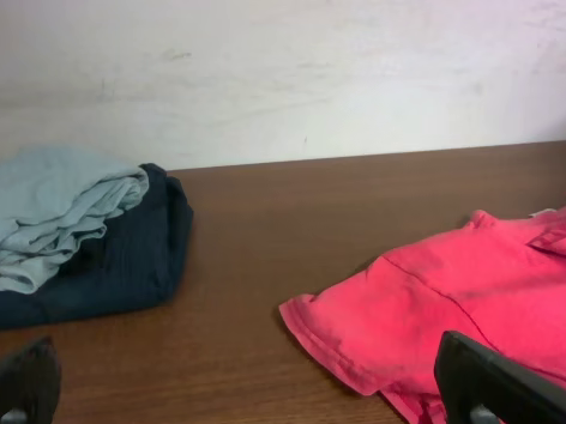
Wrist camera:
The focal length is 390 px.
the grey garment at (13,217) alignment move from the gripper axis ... left by 19.8 centimeters and down by 7.1 centimeters
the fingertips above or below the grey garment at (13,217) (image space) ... below
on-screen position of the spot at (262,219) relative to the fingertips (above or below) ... above
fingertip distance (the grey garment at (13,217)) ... 30.3 centimeters
